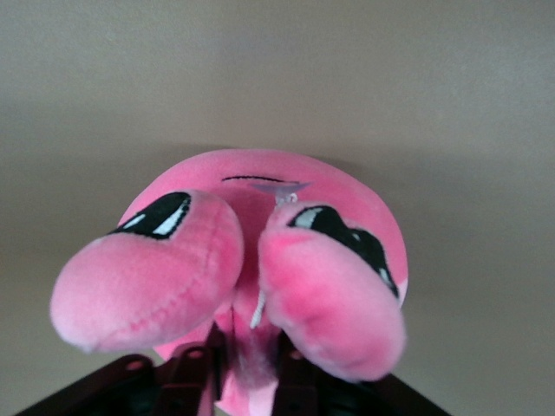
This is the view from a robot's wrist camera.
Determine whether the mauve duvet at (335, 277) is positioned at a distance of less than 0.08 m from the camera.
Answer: I don't see any mauve duvet in this image.
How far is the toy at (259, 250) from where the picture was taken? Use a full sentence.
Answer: The toy at (259, 250) sits 0.111 m from the camera.
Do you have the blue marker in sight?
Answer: no
